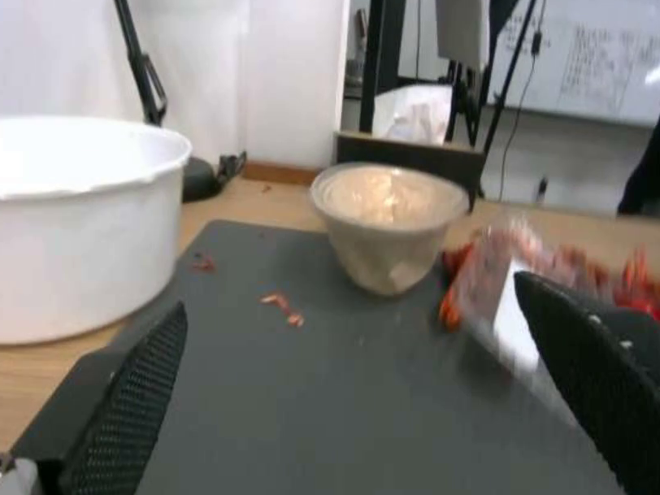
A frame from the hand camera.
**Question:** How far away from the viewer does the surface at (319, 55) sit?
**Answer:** around 25.5 inches

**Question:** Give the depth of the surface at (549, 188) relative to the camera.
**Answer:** around 110.0 inches

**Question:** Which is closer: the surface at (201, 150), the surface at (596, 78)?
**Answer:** the surface at (201, 150)

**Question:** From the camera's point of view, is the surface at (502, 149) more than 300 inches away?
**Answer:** no

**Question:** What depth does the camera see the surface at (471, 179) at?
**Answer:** around 24.7 inches

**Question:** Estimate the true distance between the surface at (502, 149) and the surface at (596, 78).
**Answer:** around 22.8 inches

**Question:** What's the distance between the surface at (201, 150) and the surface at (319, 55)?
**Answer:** around 10.2 inches

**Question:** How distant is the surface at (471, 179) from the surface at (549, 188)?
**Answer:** around 99.8 inches

